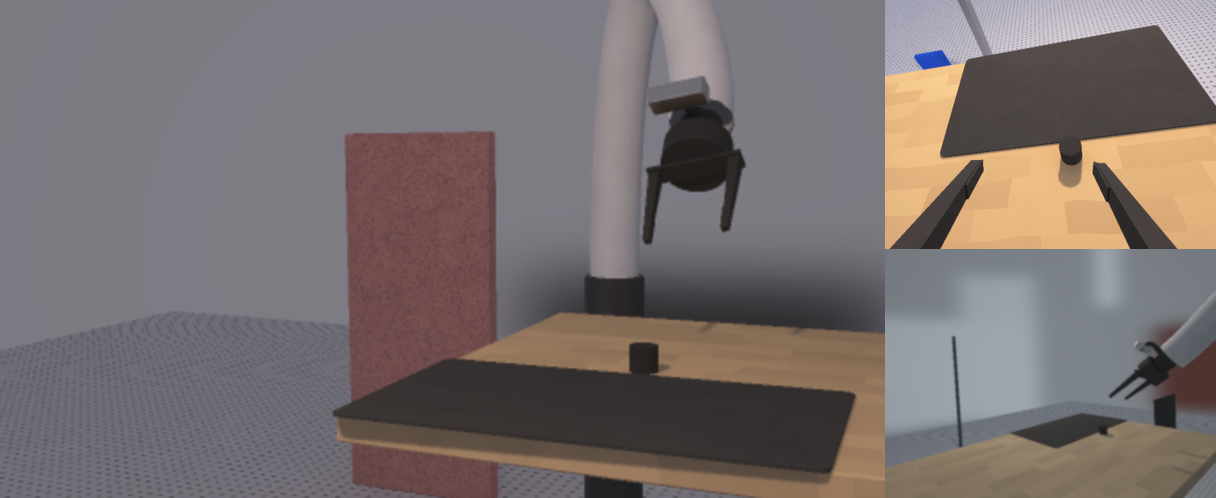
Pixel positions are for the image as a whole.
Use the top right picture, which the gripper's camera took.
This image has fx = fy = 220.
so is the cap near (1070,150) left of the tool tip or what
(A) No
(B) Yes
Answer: (A)
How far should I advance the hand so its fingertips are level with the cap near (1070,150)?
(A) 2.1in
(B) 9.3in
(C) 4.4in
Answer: (C)
